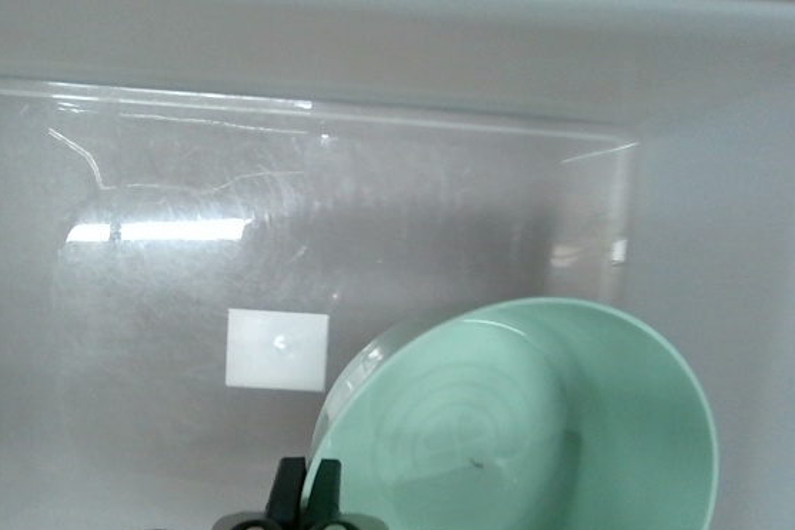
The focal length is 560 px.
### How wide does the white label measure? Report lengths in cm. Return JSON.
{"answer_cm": 4.4}

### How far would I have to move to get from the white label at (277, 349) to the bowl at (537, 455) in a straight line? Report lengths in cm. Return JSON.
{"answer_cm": 11.6}

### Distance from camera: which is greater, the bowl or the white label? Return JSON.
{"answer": "white label"}

